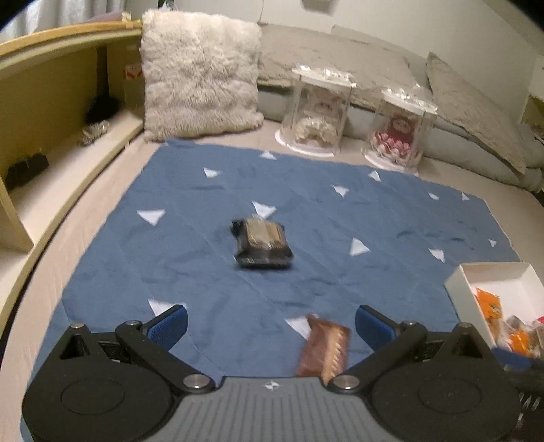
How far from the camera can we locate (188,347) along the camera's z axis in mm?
232

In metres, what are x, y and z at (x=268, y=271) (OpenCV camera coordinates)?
(-0.005, 0.029, 0.331)

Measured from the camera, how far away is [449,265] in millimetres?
397

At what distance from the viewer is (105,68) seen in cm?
56.4

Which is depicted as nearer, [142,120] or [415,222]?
[415,222]

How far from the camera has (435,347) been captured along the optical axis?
78 mm

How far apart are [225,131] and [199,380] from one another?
68.4 centimetres

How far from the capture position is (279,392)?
0.057 m

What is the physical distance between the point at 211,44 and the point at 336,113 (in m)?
0.380

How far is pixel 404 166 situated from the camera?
25.65 inches

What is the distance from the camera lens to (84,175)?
0.368 meters

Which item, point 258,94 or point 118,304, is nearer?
point 118,304

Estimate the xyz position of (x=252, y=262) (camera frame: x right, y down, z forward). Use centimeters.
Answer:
(-2.4, 1.7, 31.8)

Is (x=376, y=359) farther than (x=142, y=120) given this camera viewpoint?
No

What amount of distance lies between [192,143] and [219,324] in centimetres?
43.4

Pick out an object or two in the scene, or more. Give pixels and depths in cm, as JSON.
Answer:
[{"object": "black-and-tan packet", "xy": [262, 243], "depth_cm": 32.2}, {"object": "brown bar", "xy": [325, 349], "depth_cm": 25.6}]

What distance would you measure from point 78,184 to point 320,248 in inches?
17.28

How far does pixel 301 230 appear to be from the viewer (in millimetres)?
402
